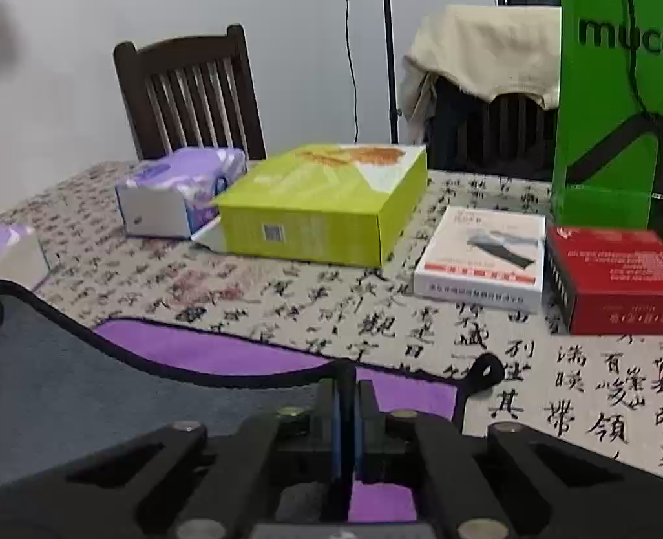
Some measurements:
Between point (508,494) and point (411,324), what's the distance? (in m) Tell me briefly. About 0.271 m.
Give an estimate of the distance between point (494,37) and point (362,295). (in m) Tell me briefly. Around 1.062 m.
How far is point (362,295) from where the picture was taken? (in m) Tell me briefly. Its depth is about 0.378 m.
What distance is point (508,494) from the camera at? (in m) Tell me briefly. 0.070 m, roughly.
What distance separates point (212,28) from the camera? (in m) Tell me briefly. About 1.117 m.
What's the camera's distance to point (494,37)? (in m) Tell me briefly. Roughly 1.123 m from the viewpoint.
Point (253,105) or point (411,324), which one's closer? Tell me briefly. Point (411,324) is closer.
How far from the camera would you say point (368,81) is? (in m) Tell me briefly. I'd estimate 1.688 m.
